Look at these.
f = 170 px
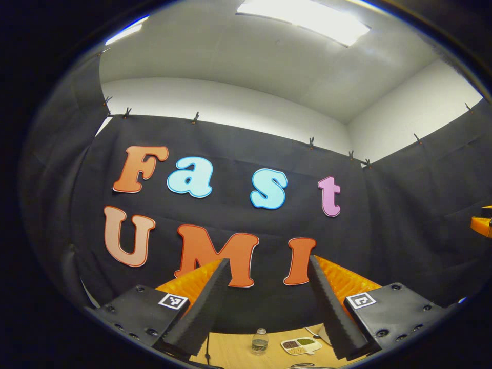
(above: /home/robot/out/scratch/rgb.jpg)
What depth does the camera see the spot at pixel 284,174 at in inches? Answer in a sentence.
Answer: It's 28.2 in away.
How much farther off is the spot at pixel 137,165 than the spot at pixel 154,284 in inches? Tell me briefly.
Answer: by 5.1 in
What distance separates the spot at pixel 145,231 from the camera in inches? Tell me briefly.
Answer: 21.3 in, roughly.
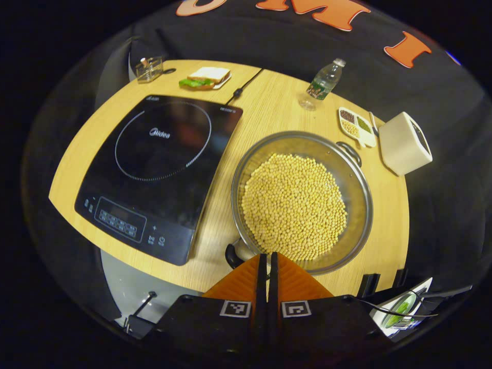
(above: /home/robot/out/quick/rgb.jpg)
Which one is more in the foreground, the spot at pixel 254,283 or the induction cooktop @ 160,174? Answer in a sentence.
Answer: I'd say the spot at pixel 254,283.
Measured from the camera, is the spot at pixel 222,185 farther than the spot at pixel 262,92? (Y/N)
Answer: N.
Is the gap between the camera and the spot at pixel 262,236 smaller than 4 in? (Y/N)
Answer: N.
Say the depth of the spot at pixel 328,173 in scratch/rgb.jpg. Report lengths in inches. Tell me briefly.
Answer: 30.6 in.
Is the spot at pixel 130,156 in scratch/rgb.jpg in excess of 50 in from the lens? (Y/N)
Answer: N.
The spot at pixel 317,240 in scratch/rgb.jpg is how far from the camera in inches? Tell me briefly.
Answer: Approximately 23.4 in.
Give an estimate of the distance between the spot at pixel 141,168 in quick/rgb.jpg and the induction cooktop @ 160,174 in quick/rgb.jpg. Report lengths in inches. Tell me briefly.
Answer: Around 1.4 in.
